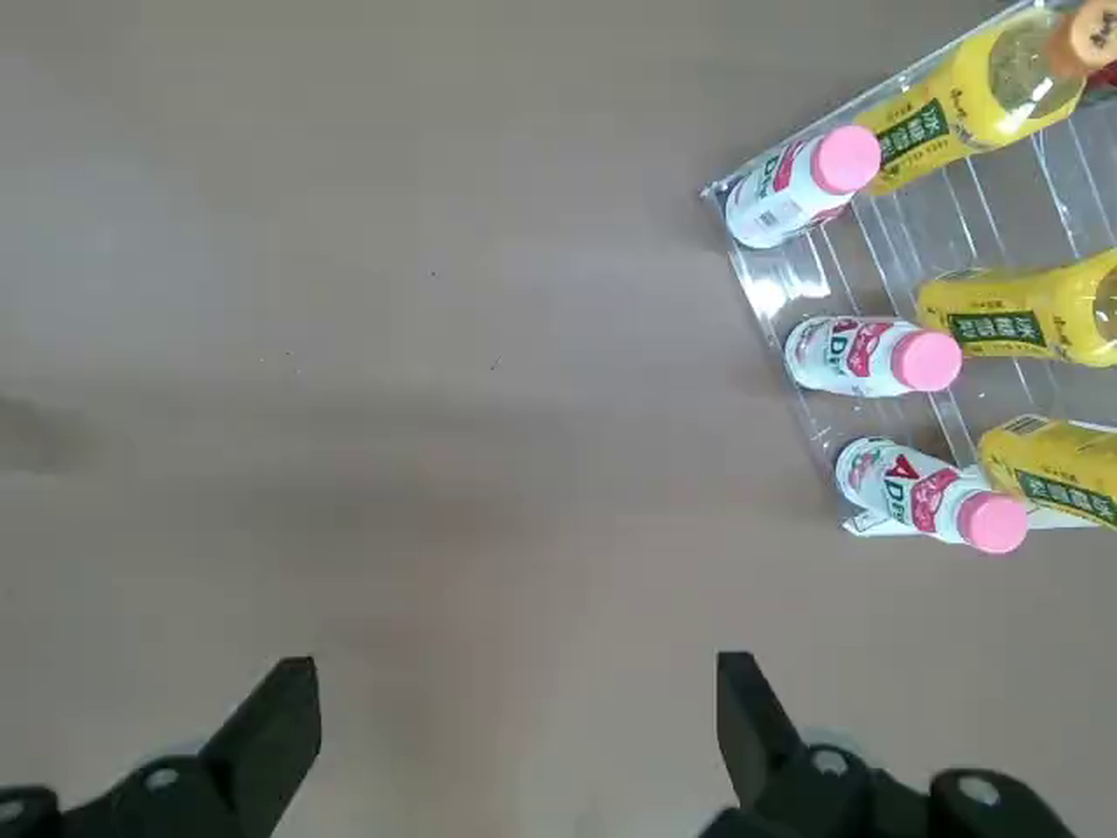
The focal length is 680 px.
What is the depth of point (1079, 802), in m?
0.69
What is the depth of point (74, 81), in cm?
59.6
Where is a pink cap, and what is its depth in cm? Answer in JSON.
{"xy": [847, 156], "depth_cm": 41.8}
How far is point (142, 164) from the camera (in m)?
0.60
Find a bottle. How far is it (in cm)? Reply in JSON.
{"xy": [882, 475], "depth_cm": 55.7}
